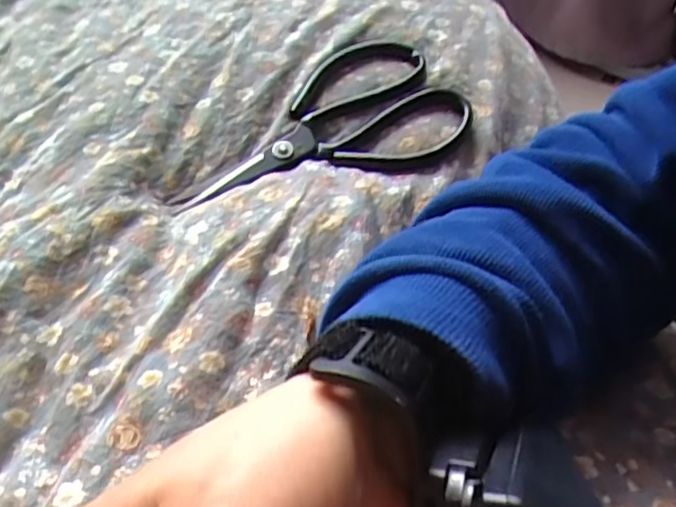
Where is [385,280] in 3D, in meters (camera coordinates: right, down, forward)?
(0.017, 0.010, 0.215)

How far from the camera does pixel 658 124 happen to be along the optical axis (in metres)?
0.269

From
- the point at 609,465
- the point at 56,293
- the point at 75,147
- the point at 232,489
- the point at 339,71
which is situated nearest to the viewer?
the point at 232,489

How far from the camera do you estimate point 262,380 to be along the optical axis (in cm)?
25.6

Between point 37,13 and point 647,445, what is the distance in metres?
0.453

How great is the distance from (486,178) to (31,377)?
22.3 centimetres

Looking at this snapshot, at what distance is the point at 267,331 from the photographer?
267mm

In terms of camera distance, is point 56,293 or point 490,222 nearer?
point 490,222

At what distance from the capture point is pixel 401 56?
37.0 cm

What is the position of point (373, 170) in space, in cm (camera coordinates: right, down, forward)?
(2.0, -4.6, 33.3)

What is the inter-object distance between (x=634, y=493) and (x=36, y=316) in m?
0.265

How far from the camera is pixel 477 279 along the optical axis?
203mm

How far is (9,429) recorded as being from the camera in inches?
9.60

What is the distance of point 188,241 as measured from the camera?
0.296 meters

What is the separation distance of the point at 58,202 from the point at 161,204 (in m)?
0.054

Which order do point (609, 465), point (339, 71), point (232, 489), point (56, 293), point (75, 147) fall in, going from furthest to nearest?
point (339, 71) > point (75, 147) > point (56, 293) > point (609, 465) > point (232, 489)

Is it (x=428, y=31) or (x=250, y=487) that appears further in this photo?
(x=428, y=31)

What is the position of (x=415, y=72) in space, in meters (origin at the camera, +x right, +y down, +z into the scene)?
(0.047, -0.111, 0.369)

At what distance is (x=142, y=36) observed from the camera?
1.257ft

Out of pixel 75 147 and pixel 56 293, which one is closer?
pixel 56 293

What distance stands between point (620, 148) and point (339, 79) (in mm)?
166

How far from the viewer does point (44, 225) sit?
0.294m

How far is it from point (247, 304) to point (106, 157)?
4.92 inches
